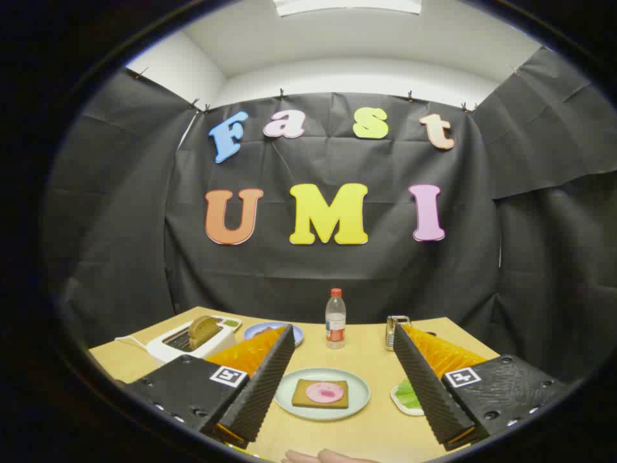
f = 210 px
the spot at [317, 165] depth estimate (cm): 97.0
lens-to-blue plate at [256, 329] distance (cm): 66.0
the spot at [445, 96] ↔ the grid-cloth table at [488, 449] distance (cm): No grid-cloth table visible
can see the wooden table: Yes
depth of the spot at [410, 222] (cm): 87.5
